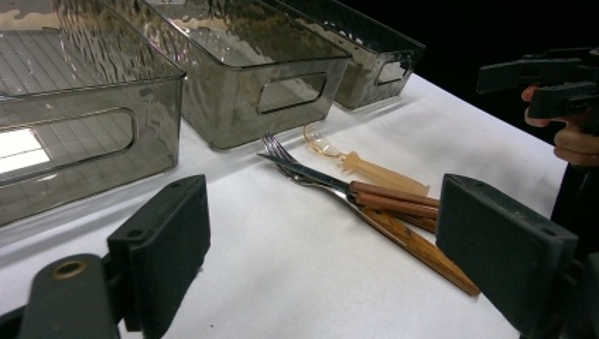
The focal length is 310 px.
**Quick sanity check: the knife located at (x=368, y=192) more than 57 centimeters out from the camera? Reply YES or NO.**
NO.

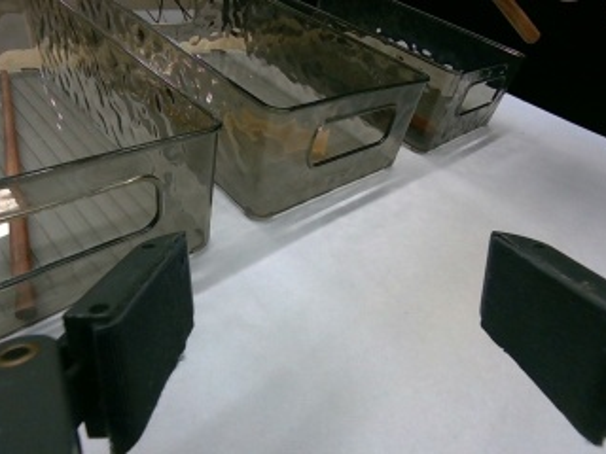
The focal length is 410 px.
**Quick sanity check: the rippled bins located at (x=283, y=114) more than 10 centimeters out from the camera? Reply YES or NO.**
YES.

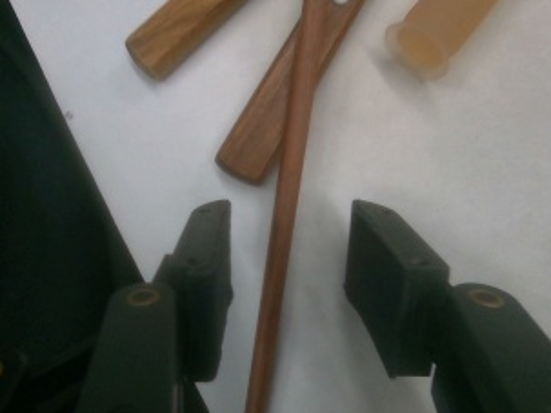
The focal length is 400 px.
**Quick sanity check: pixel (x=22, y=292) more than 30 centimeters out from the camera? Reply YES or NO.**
NO.

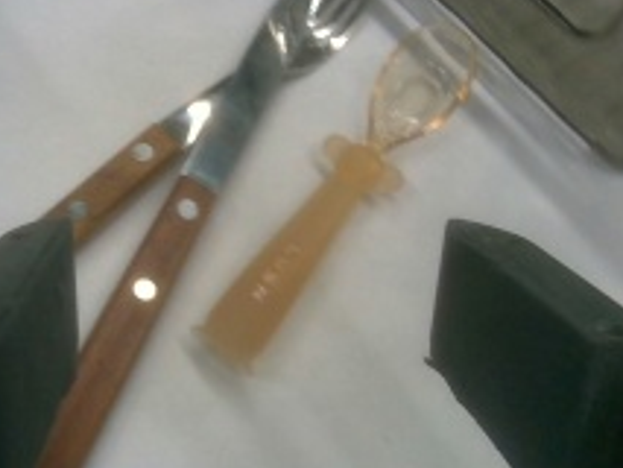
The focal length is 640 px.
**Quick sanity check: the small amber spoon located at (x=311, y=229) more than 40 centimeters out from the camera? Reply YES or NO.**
NO.

